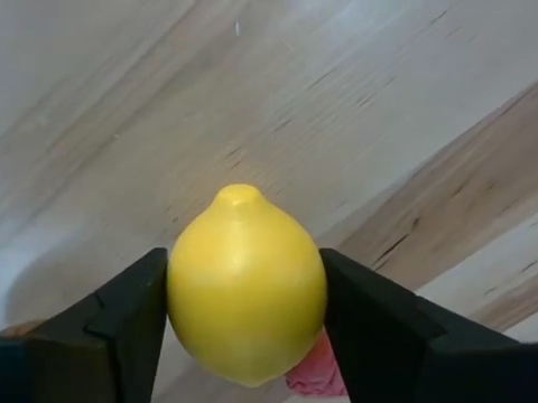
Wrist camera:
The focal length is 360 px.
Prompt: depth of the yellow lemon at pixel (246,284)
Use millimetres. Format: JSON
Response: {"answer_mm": 83}

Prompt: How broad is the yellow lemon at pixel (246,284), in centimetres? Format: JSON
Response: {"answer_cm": 4.4}

